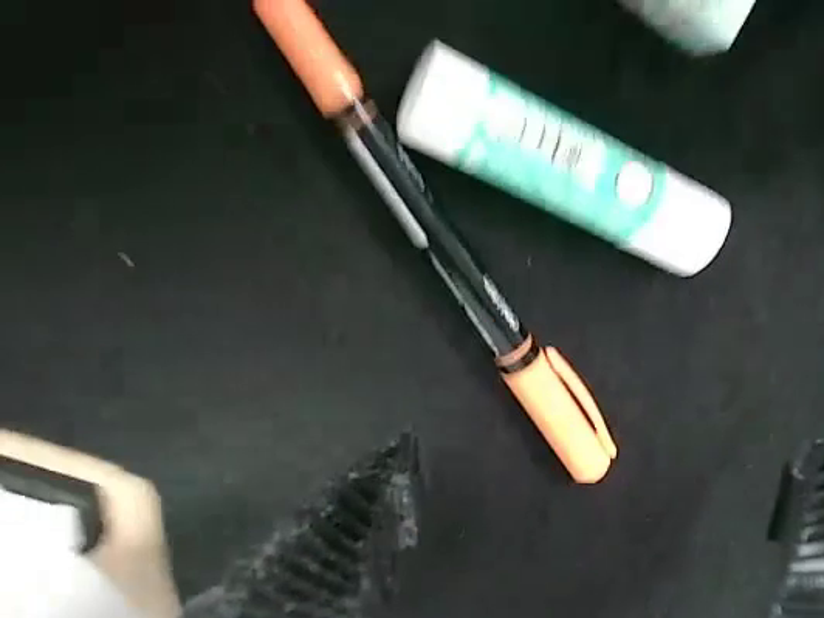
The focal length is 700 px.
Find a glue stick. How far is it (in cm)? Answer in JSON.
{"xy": [466, 116], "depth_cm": 15.6}
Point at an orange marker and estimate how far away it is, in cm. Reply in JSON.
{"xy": [538, 375], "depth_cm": 18.5}
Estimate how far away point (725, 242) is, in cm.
20.0
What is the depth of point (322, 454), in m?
0.18
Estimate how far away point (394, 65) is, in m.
0.16
